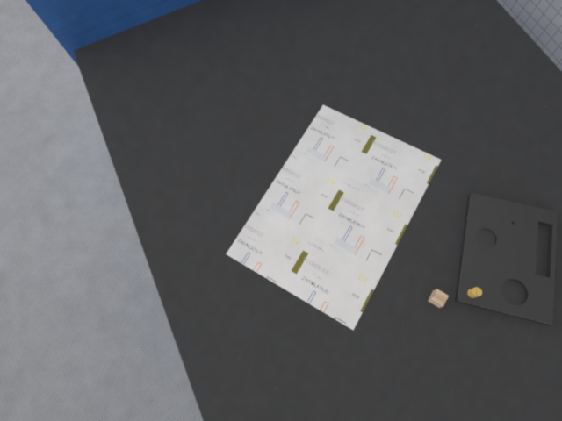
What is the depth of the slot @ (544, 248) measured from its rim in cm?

0.9cm

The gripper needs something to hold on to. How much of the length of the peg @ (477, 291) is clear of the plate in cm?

1.7cm

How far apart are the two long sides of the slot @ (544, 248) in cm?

1.9cm

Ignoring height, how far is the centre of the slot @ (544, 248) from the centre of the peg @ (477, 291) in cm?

12.4cm

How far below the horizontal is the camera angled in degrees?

70°

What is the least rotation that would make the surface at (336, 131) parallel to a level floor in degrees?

0°

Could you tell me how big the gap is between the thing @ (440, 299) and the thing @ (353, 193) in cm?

7.0cm

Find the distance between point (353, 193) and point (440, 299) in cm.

19.3cm

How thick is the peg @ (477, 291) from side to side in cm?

1.2cm

